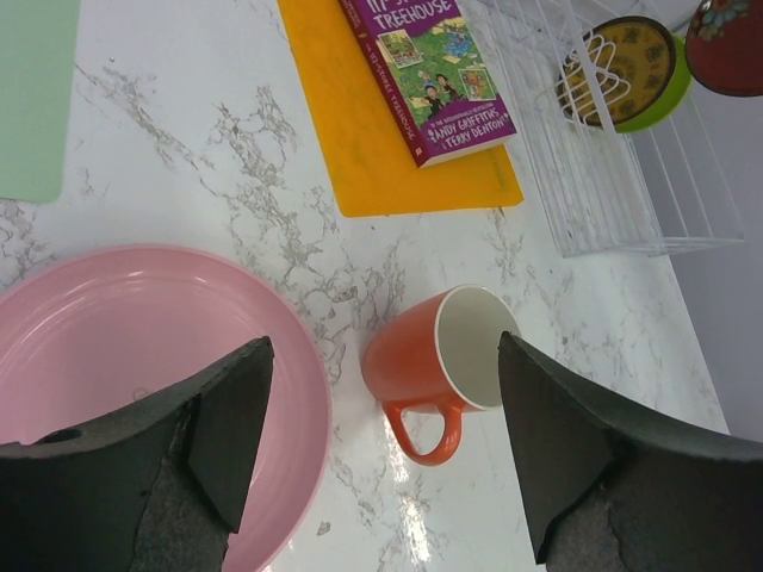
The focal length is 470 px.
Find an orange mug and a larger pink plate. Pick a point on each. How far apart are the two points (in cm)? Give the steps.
Orange mug: pixel (430, 362), depth ~ 28.2 cm
Larger pink plate: pixel (115, 324), depth ~ 27.2 cm
Offset in the image plane ~ 18.8 cm
Depth offset = 28.2 - 27.2 = 1.0 cm
Total distance = sqrt(offset in the image plane**2 + depth offset**2) = sqrt(18.8**2 + 1.0**2) = 18.8 cm
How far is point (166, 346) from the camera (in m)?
0.29
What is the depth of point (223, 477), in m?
0.10
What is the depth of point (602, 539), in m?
0.08
